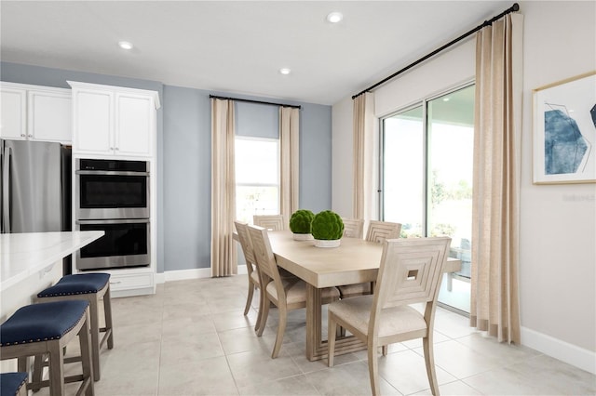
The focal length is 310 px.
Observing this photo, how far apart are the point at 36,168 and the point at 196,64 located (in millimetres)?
2064

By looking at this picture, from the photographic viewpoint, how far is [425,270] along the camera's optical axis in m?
1.69

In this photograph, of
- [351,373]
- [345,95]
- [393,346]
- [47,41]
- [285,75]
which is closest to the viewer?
[351,373]

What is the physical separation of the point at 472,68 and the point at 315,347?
2848mm

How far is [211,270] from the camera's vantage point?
4551mm

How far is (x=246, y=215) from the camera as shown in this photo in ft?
16.3

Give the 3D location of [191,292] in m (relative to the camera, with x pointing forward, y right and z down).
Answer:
(3.85, -1.32, 1.17)

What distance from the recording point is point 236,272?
15.3 ft

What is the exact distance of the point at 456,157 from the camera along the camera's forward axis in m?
3.24

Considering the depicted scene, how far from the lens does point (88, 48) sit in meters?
3.34

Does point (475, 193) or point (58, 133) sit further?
point (58, 133)

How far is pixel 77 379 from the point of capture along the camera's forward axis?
1722mm

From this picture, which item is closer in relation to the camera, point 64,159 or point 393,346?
point 393,346

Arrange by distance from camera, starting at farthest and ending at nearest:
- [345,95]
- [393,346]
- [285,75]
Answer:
[345,95], [285,75], [393,346]

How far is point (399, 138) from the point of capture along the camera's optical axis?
4.16m

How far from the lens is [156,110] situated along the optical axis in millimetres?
4227

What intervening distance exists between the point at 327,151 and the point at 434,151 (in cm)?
220

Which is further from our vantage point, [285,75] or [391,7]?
[285,75]

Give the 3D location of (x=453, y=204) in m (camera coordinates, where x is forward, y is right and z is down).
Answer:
(3.29, 1.64, 0.07)

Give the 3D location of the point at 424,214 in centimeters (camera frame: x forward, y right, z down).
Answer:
(361, 147, 19)

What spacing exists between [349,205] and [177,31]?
129 inches

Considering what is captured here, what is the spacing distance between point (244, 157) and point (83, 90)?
2.21 m

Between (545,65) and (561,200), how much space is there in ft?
3.33
